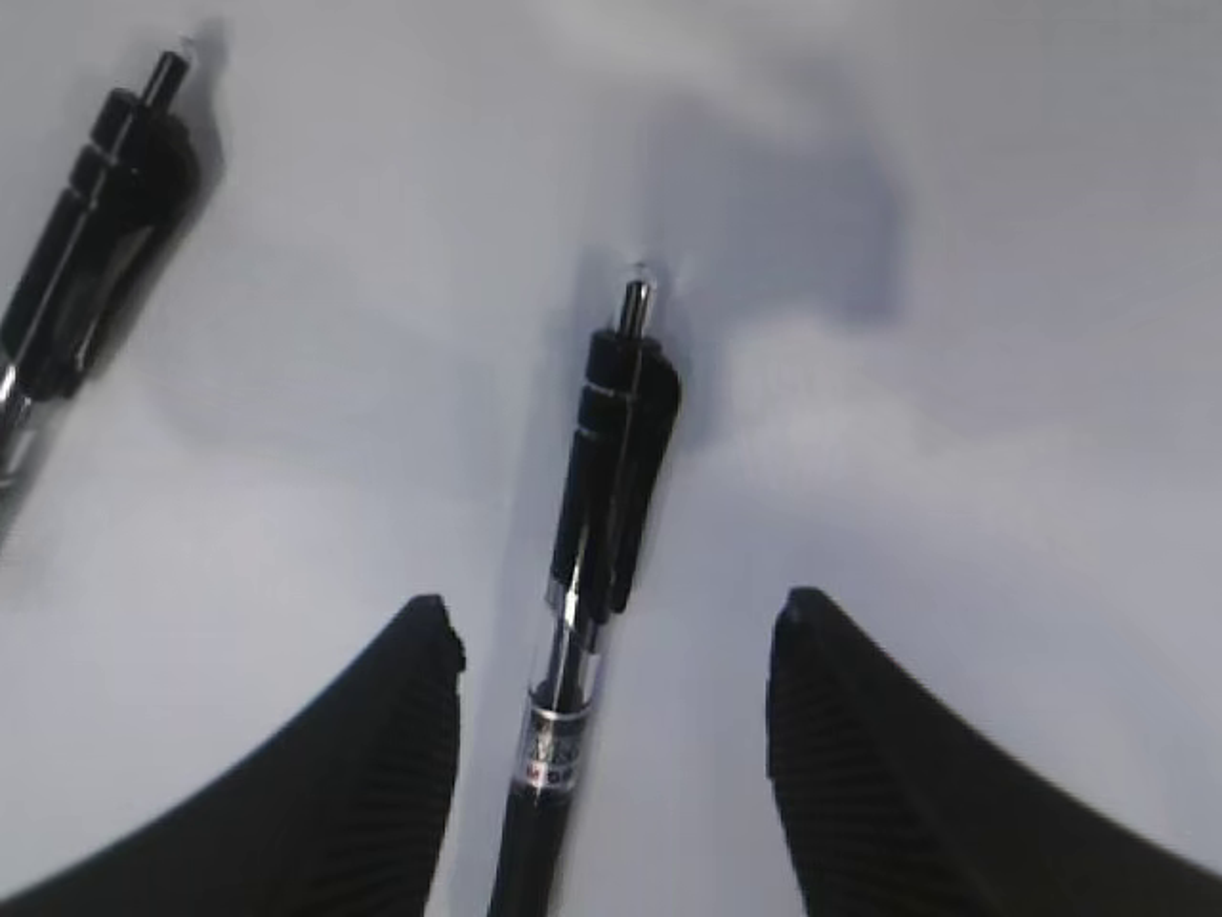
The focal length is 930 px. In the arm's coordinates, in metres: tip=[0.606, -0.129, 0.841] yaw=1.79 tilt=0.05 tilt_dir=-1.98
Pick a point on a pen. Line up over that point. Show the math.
Pen: pixel (631, 396)
Spot straight below the gripper: (610, 498)
Offset right in the picture ~ 0.004 m
Offset up in the picture ~ 0.017 m
Picture right, in the arm's axes = (cos(yaw), sin(yaw)) = (cos(1.79), sin(1.79)) = (-0.217, 0.976)
Picture up, in the arm's axes = (-sin(yaw), cos(yaw)) = (-0.976, -0.217)
Move = offset right * picture right + offset up * picture up = 0.004 * (-0.217, 0.976) + 0.017 * (-0.976, -0.217) = (-0.017, 0.000) m
New position = tip + move = (0.606, -0.129) + (-0.017, 0.000) = (0.589, -0.129) m
Distance to move = sqrt((-0.017)**2 + 0.000**2) = 0.017 m
Lined up before moving (within 0.02 m)? 0.017 < 0.02, so yes
